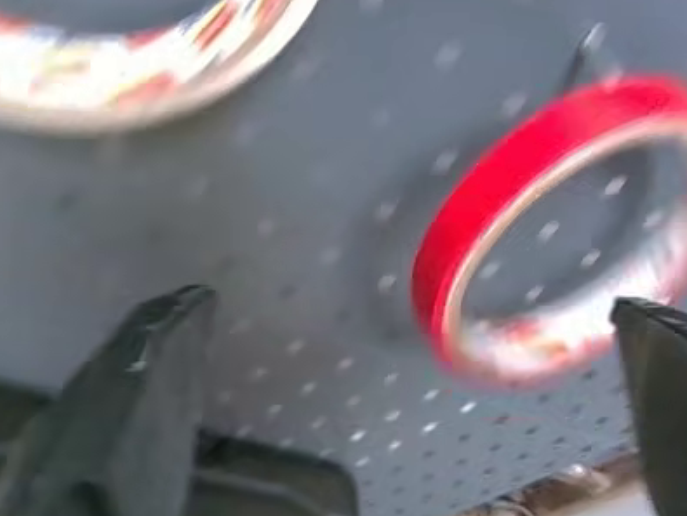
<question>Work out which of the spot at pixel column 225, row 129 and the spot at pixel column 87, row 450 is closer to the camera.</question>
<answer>Of the two, the spot at pixel column 225, row 129 and the spot at pixel column 87, row 450, the one nearest the camera is the spot at pixel column 87, row 450.</answer>
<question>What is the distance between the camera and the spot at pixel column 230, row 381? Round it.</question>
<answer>The spot at pixel column 230, row 381 has a depth from the camera of 11 inches.</answer>
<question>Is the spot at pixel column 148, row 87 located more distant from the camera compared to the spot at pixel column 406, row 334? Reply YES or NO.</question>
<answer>NO</answer>
